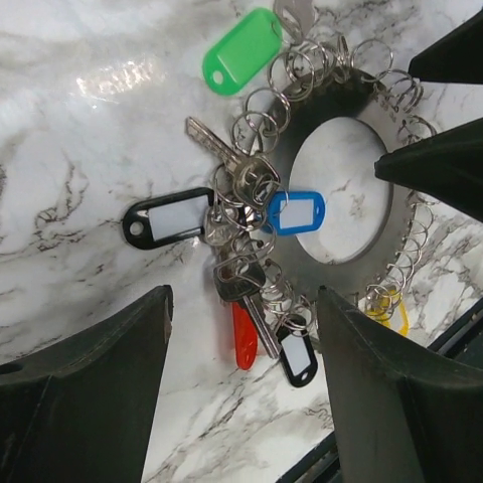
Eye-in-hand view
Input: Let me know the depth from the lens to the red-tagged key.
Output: Approx. 8.0 inches
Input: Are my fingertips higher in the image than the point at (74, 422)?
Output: Yes
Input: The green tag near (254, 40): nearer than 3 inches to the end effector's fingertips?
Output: No
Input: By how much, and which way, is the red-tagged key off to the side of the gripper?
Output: Left: 0.1 inches
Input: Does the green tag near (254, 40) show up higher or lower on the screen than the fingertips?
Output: Higher
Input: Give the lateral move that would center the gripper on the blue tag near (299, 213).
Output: Right: 1.1 inches
